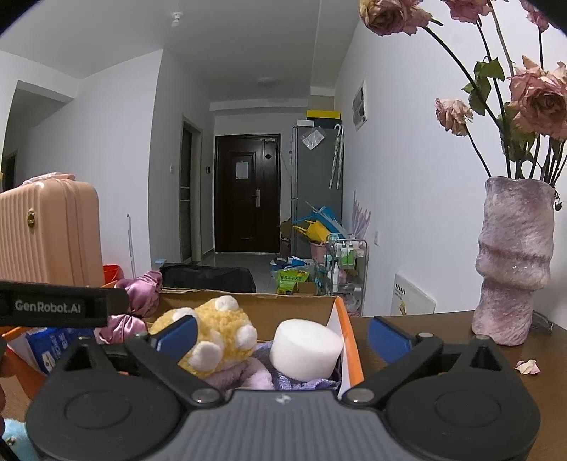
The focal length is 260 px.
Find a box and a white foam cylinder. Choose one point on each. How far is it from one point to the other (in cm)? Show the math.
Box: pixel (266, 311), depth ≈ 32.7 cm
White foam cylinder: pixel (306, 351), depth ≈ 20.3 cm
Gap in the image plane ≈ 4.0 cm
Depth gap = 32.7 - 20.3 = 12.4 cm
Distance = √(gap in the image plane² + depth gap²) = √(4.0² + 12.4²) = 13.0 cm
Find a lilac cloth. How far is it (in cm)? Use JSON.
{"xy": [282, 383], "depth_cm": 19.6}
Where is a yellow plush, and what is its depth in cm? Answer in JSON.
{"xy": [227, 337], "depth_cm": 18.2}
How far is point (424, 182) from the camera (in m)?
0.976
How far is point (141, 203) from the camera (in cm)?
235.8
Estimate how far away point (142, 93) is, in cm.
210.9
